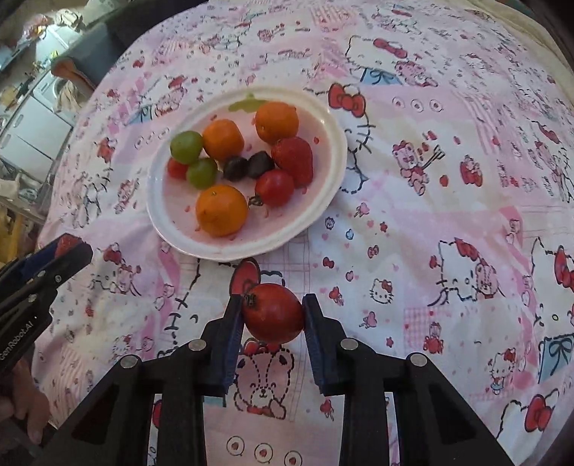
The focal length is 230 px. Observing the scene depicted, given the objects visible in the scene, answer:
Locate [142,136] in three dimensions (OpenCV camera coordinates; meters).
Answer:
(-0.194, -0.134, 0.253)

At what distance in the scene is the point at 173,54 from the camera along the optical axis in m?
0.319

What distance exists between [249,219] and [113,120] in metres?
0.302

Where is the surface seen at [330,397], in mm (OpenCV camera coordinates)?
(32, 111, 128)

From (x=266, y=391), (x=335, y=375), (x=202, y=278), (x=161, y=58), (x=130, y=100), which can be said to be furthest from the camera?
(x=161, y=58)

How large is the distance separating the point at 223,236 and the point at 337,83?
7.73 inches

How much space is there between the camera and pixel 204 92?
0.257 m

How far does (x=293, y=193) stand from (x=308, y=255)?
54 mm

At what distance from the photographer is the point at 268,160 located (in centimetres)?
20.0

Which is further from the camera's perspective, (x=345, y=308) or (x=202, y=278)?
(x=202, y=278)

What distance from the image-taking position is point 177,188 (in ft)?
0.732

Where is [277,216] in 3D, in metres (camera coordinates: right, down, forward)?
(-0.008, -0.014, 0.196)

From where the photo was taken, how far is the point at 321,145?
0.670 ft

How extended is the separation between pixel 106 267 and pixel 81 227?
122mm

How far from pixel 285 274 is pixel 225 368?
0.115 m

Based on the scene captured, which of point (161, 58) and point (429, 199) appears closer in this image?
point (429, 199)

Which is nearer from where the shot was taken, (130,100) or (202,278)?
(202,278)

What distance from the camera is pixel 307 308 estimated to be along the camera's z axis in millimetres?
103

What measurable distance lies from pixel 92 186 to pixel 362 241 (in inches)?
13.48

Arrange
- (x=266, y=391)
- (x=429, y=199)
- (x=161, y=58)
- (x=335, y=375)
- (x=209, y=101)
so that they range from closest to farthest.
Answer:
1. (x=335, y=375)
2. (x=266, y=391)
3. (x=429, y=199)
4. (x=209, y=101)
5. (x=161, y=58)

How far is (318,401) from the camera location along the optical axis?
0.128 metres

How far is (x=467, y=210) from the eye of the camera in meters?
0.155

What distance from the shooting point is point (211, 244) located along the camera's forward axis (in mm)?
185
